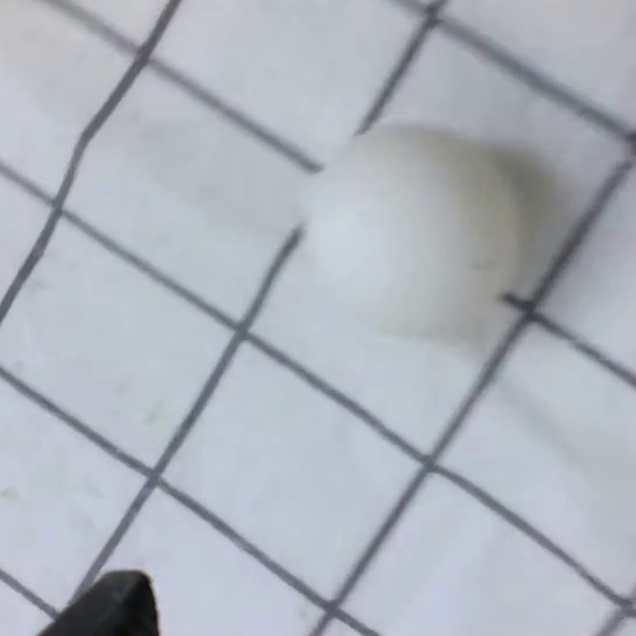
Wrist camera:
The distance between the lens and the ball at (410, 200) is 198 millimetres.
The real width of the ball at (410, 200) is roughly 41 millimetres.
